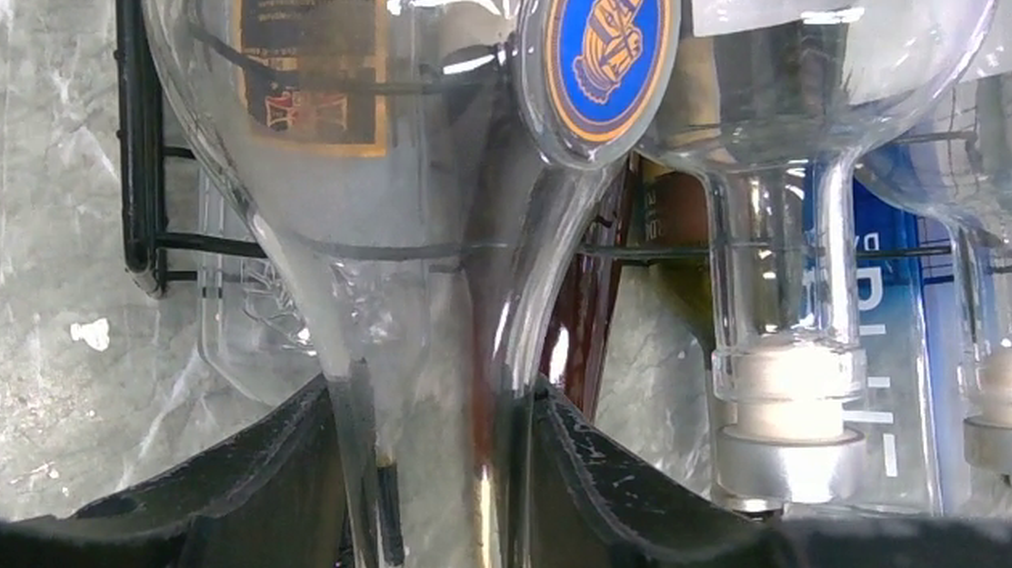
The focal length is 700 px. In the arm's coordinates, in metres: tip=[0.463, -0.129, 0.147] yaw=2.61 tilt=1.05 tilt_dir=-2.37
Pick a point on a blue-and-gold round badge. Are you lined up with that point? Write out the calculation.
Blue-and-gold round badge: pixel (611, 21)
Spot straight below the gripper: (309, 377)
Error right in the image ≈ 0.003 m
Error up in the image ≈ 0.054 m
Image right, in the arm's axes = (cos(yaw), sin(yaw)) = (cos(2.61), sin(2.61)) = (-0.862, 0.507)
Image up, in the arm's axes = (-sin(yaw), cos(yaw)) = (-0.507, -0.862)
Move = error right × image right + error up × image up = 0.003 × (-0.862, 0.507) + 0.054 × (-0.507, -0.862) = (-0.030, -0.045) m
Goal = tip + move = (0.463, -0.129) + (-0.030, -0.045) = (0.433, -0.174) m
Length of the move = √((-0.030)² + (-0.045)²) = 0.054 m
Lined up (within 0.02 m)? 0.054 ≥ 0.02, so no
